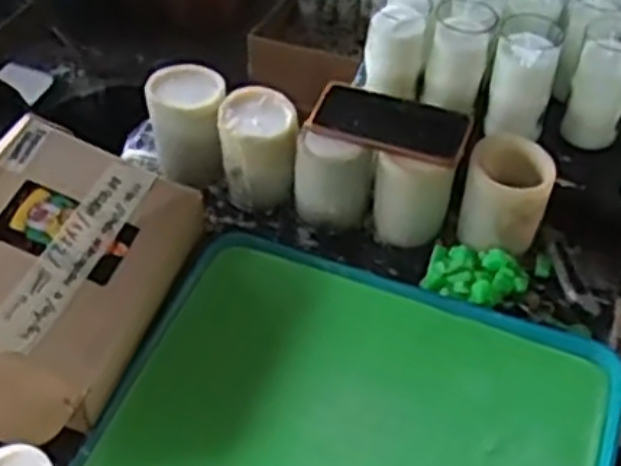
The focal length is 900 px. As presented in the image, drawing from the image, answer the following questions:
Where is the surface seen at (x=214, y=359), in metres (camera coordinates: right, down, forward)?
(-0.090, 0.119, 0.846)

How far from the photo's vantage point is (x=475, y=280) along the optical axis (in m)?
0.921

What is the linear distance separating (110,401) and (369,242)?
0.318 metres

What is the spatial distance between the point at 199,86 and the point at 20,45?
1.277m

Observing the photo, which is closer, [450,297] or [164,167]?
[450,297]

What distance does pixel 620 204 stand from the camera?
0.969 meters

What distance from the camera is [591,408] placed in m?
0.838

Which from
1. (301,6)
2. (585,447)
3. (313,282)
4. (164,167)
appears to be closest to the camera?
(585,447)

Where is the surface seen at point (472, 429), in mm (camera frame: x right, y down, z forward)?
(147, 178, 815)

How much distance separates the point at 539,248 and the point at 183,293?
1.243 ft

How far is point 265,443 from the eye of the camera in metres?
0.794

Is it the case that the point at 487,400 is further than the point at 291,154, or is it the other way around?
the point at 291,154

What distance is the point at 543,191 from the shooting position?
0.889m

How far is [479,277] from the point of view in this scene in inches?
36.31

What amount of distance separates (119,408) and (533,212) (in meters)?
0.441

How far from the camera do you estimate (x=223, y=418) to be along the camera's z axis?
0.804 meters

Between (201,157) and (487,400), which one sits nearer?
(487,400)

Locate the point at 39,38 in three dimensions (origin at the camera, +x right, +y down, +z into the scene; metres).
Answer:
(-0.629, -0.452, 2.084)

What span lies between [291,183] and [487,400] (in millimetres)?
300

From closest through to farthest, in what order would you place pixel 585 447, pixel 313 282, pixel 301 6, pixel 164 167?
1. pixel 585 447
2. pixel 313 282
3. pixel 164 167
4. pixel 301 6

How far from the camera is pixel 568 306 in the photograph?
0.912 metres

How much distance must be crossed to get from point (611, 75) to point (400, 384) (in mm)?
415

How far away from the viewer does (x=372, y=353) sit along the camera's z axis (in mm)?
853
